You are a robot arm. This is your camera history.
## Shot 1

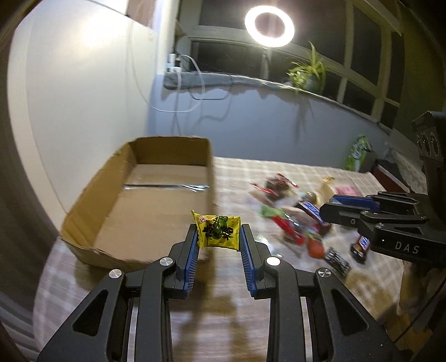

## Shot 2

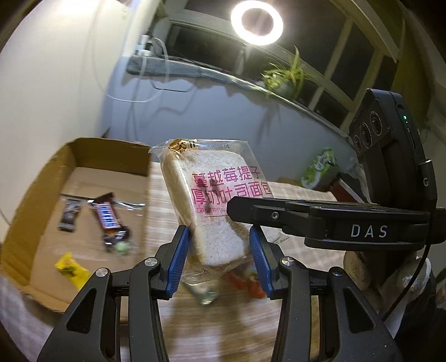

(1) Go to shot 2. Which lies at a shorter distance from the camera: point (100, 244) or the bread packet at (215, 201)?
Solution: bread packet at (215, 201)
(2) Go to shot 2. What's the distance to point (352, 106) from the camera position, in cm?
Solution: 150.3
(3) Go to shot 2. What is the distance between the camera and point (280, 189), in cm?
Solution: 42.6
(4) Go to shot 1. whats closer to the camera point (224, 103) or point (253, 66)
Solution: point (224, 103)
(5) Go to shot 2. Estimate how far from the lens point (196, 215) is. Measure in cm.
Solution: 11.9
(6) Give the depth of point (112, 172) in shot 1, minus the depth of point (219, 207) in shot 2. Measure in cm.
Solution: 11.8
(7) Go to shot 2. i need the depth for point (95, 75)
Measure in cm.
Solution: 32.9
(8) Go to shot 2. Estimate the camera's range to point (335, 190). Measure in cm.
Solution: 85.1
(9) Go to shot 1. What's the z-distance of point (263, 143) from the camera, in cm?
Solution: 82.4
